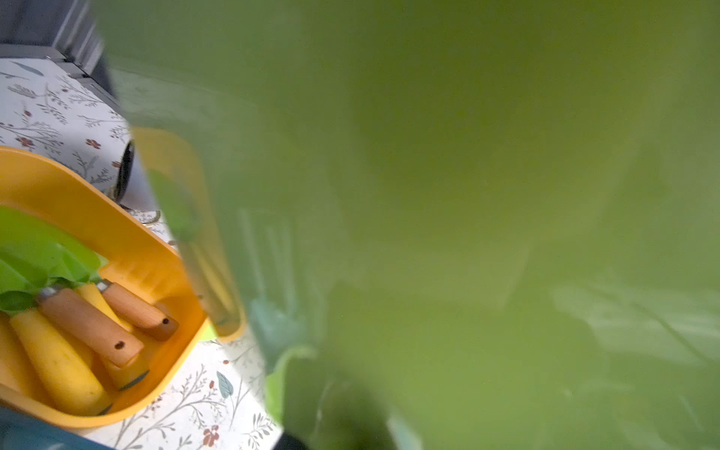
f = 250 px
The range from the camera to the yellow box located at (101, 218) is 28.2 centimeters.
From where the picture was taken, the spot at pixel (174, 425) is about 26.0 centimeters away.
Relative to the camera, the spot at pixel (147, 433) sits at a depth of 24.1 centimeters.
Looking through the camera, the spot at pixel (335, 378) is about 7.4 centimeters away.
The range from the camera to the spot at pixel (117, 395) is 22.8 centimeters.
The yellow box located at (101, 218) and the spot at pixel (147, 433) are 21.6 centimeters apart.
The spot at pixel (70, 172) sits 26.2 centimeters from the camera.
